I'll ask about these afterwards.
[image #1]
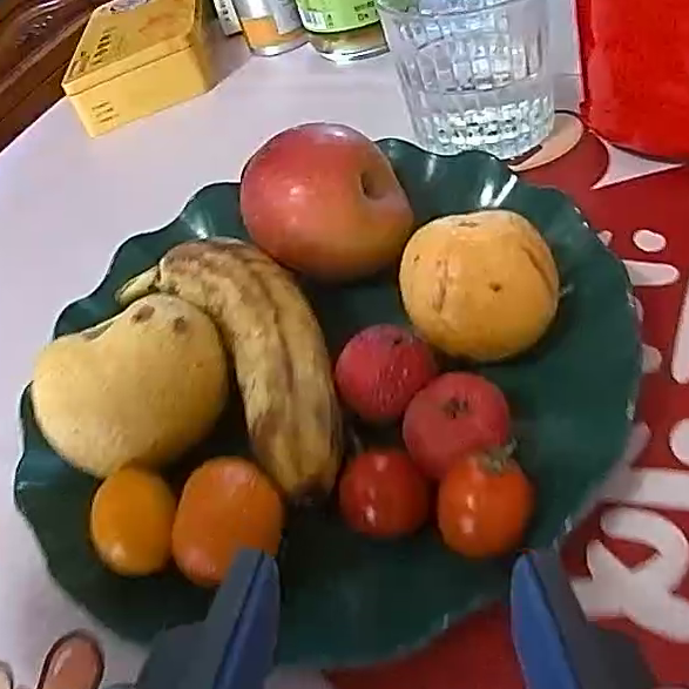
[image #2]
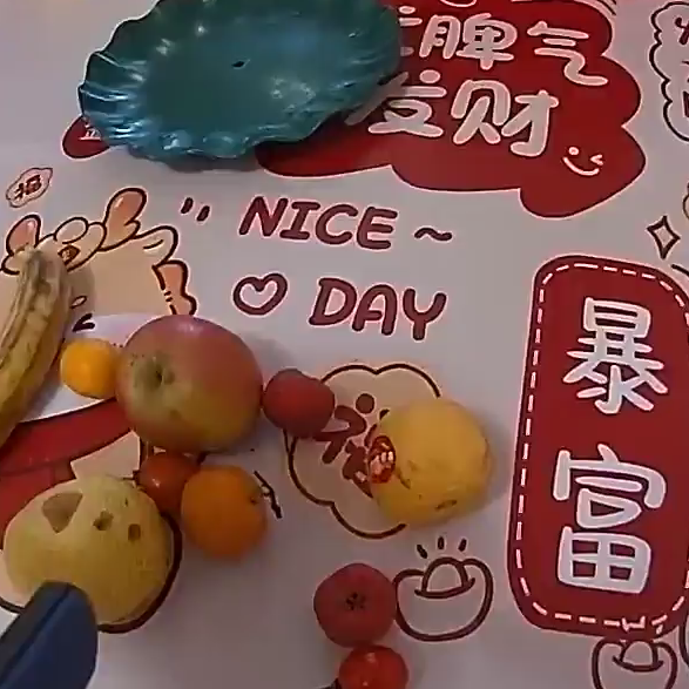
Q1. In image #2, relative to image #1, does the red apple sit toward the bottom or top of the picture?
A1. bottom

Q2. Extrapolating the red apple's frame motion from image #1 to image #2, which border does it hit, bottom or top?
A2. bottom

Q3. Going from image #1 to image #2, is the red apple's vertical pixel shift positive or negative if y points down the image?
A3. positive

